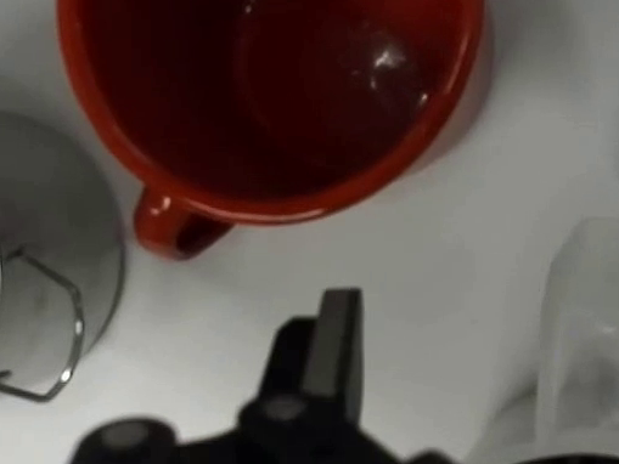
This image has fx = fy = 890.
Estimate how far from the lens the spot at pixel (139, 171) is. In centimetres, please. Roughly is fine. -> Maybe 20 cm.
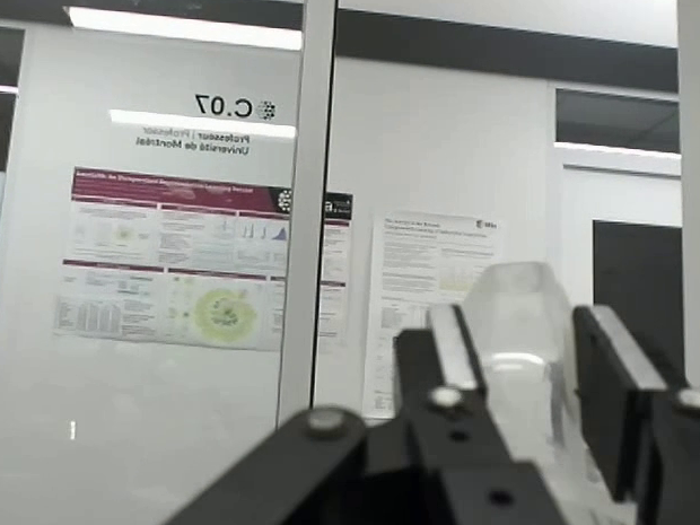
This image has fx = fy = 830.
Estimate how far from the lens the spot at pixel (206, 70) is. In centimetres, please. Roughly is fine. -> Maybe 246 cm.
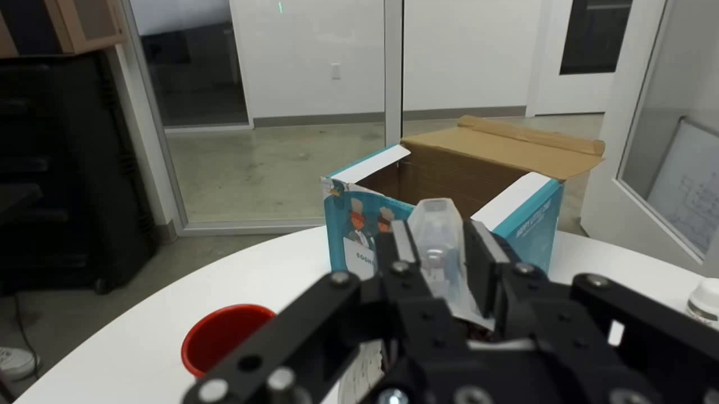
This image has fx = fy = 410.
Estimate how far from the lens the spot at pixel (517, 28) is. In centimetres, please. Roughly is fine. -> Maybe 331 cm.
